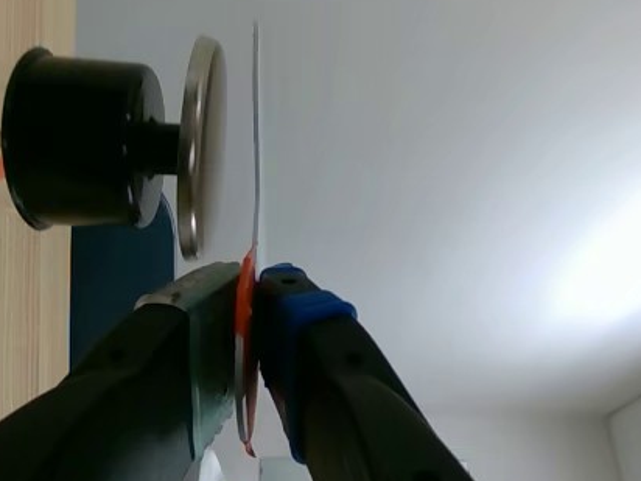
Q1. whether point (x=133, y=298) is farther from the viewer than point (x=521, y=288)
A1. no

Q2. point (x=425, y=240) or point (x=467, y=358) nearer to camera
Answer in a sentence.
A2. Point (x=425, y=240) is in front.

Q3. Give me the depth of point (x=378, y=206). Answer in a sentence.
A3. The camera is 5.0 ft from point (x=378, y=206).

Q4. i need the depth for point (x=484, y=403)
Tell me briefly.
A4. Approximately 8.7 ft.

